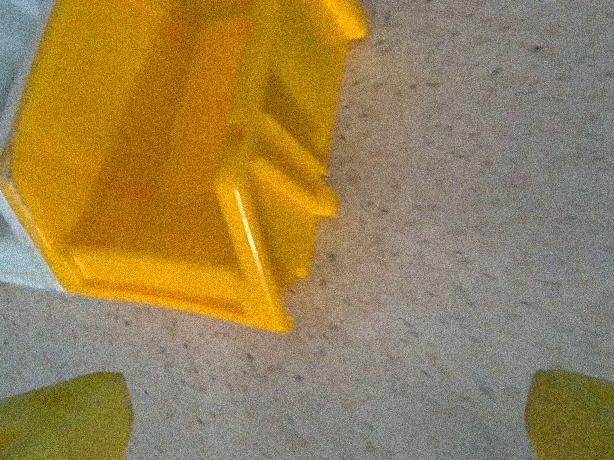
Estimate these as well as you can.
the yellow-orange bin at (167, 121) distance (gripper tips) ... 213 mm
